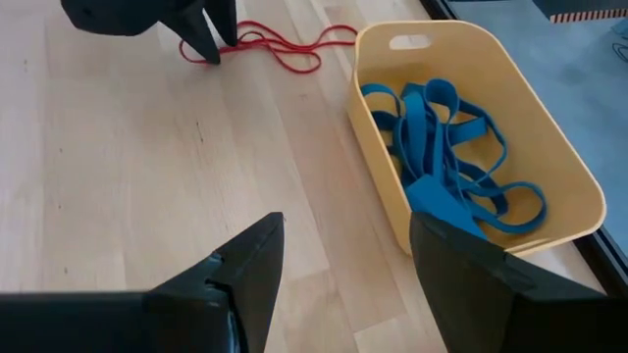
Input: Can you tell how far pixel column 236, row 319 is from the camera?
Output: Approximately 63 mm
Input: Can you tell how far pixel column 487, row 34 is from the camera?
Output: Approximately 289 mm
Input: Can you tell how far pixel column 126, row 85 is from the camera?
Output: Approximately 280 mm
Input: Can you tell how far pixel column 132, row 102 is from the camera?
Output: Approximately 274 mm
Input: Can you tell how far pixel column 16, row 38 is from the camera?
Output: Approximately 278 mm
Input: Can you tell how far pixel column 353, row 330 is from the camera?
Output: Approximately 229 mm
